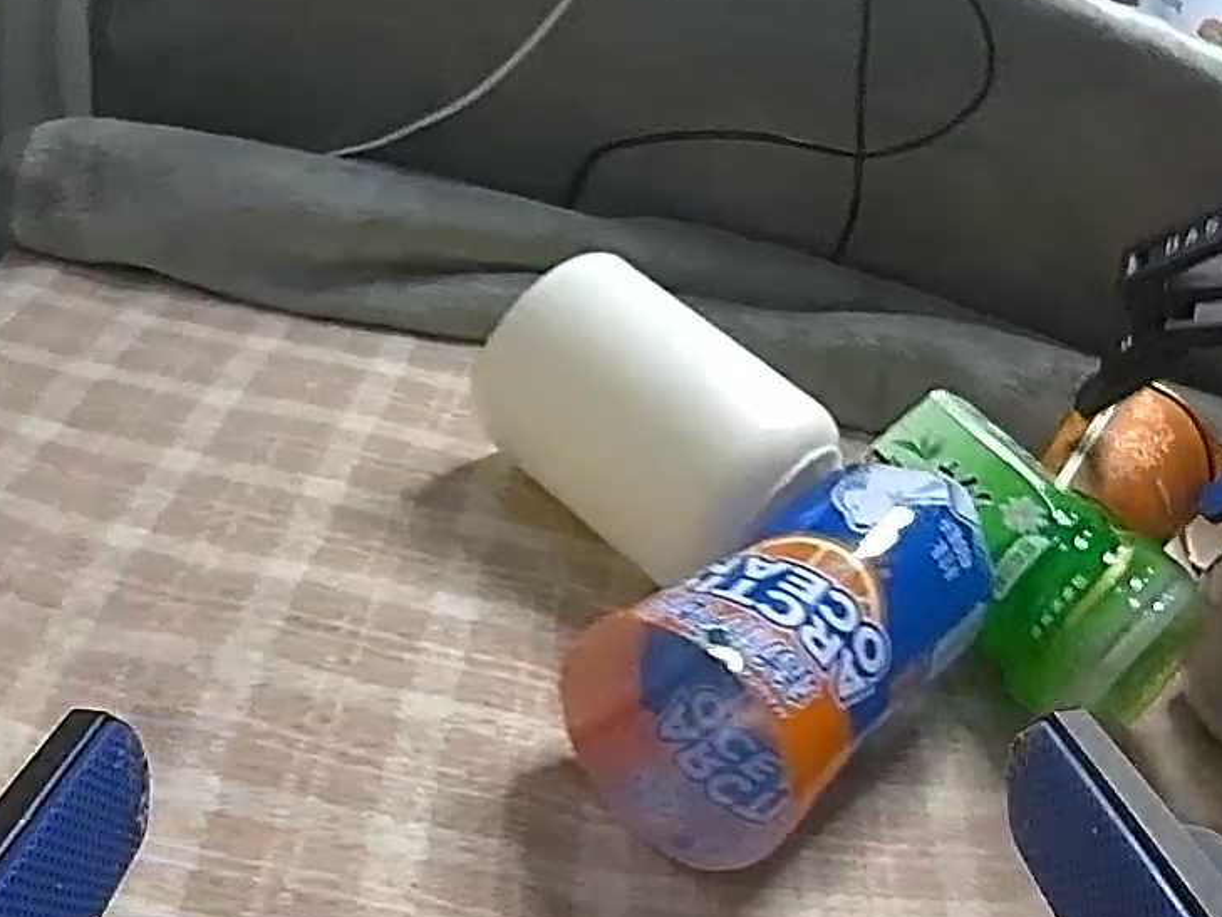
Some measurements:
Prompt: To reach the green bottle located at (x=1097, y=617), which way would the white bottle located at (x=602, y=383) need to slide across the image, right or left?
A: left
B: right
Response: B

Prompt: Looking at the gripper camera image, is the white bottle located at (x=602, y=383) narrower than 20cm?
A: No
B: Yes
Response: B

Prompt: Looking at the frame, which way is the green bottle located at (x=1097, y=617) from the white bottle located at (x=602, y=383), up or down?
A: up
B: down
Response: B

